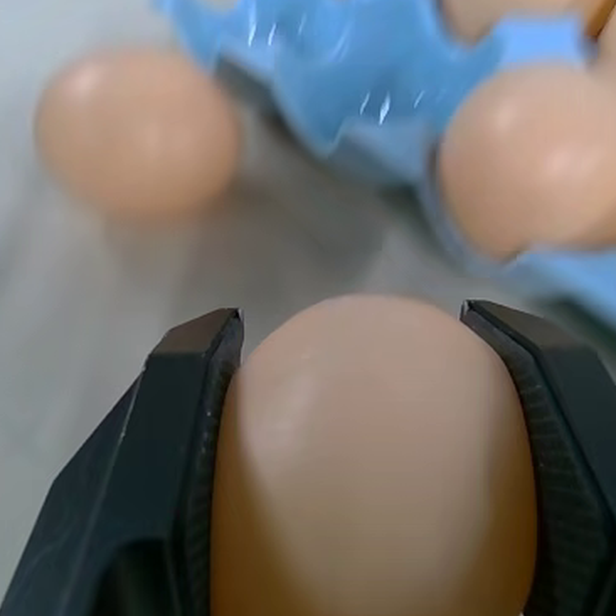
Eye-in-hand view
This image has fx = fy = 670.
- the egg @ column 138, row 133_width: 46 millimetres.
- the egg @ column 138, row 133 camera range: 143 millimetres.
